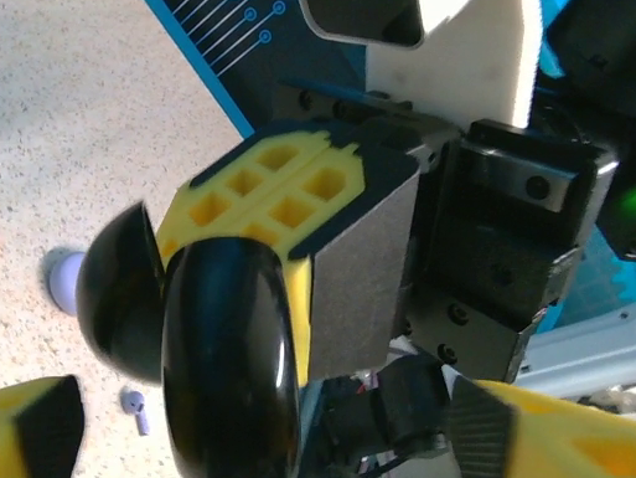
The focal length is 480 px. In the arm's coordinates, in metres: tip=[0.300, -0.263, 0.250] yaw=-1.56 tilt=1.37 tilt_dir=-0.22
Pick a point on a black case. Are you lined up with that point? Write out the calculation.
Black case: pixel (228, 390)
Where the gripper would land if lowered vertically: below the picture
Gap right in the picture ≈ -0.024 m
Gap up in the picture ≈ -0.012 m (as if seen from straight overhead; perspective puts the point's pixel above the landing spot)
Picture right, in the arm's axes = (cos(yaw), sin(yaw)) = (cos(-1.56), sin(-1.56)) = (0.011, -1.000)
Picture up, in the arm's axes = (-sin(yaw), cos(yaw)) = (1.000, 0.011)
Move = gap right × picture right + gap up × picture up = -0.024 × (0.011, -1.000) + (-0.012) × (1.000, 0.011) = (-0.012, 0.024) m
Goal = tip + move = (0.300, -0.263) + (-0.012, 0.024) = (0.288, -0.239) m
Length of the move = √((-0.012)² + 0.024²) = 0.027 m
Lined up (within 0.02 m)? 0.027 ≥ 0.02, so no
